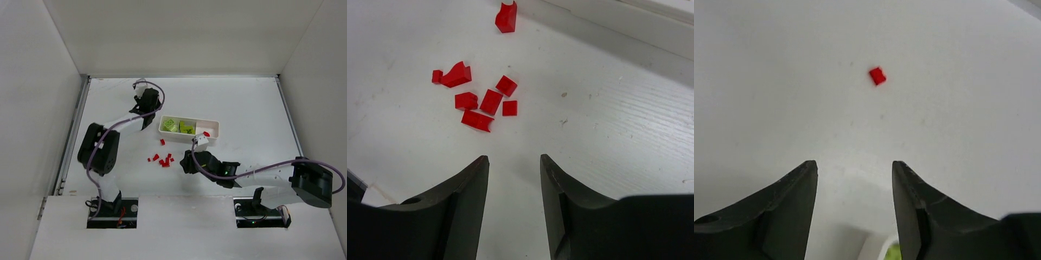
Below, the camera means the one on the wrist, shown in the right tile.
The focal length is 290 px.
Along the camera's viewing axis, the spot at (1005,152) is thirty-one centimetres out.
The scene depth at the spot at (814,193) is fourteen centimetres.
Between the spot at (822,79) and the spot at (726,162), the one more in the foreground is the spot at (726,162).
A string stretched from the red lego located at (877,76) to the spot at (1023,2) would measure twenty-four centimetres.
Weighing the spot at (1023,2) against the spot at (760,39) for camera distance, the nearer is the spot at (760,39).
Along the camera's viewing axis, the red lego located at (877,76) is twenty-seven centimetres out.
The actual distance between the spot at (760,39) and the spot at (814,193) is close to seventeen centimetres.
The camera is separated from the spot at (1006,9) by thirty-five centimetres.
